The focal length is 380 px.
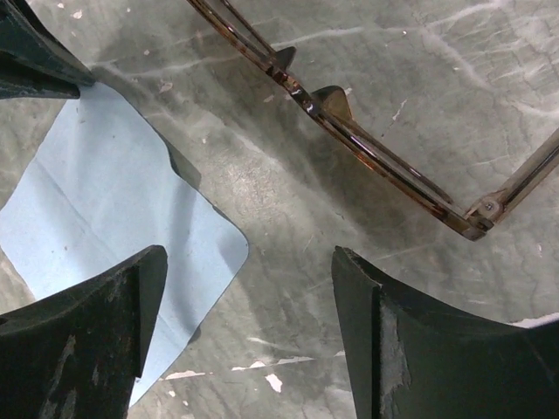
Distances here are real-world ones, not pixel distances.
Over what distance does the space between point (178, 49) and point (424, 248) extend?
135mm

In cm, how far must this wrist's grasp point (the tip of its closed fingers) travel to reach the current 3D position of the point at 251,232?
2.1

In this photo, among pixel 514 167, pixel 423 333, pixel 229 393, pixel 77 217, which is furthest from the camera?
pixel 77 217

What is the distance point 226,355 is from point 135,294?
0.276ft

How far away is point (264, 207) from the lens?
16.4 cm

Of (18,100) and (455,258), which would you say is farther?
(18,100)

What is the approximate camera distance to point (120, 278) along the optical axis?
0.103 metres

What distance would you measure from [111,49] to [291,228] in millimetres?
126

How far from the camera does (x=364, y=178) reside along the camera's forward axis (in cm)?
14.8

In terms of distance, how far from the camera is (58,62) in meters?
0.154

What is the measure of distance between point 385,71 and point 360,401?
11.2 cm

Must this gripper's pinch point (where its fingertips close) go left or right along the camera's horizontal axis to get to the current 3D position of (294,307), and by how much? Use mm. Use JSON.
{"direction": "right", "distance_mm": 19}

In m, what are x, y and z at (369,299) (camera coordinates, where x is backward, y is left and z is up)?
(-0.096, -0.022, -0.023)

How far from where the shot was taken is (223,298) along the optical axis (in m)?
0.177

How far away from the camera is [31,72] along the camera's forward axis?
0.151 m

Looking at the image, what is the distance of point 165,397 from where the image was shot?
0.646 ft

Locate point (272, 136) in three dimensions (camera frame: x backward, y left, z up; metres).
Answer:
(-0.159, 0.003, 0.031)

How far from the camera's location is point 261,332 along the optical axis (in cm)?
17.2

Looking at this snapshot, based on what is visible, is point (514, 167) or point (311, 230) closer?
point (514, 167)

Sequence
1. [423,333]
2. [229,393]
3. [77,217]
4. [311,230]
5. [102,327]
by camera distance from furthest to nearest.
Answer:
[77,217] > [229,393] > [311,230] > [102,327] > [423,333]

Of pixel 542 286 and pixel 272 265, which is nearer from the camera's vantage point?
pixel 542 286

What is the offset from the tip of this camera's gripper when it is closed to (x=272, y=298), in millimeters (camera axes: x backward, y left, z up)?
(-19, -9, -22)

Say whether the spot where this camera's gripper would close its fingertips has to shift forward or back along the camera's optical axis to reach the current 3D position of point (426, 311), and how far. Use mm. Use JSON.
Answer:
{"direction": "back", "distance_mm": 66}

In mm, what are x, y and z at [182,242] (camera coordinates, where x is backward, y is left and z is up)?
(-181, 47, -16)

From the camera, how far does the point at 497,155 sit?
13.2 centimetres
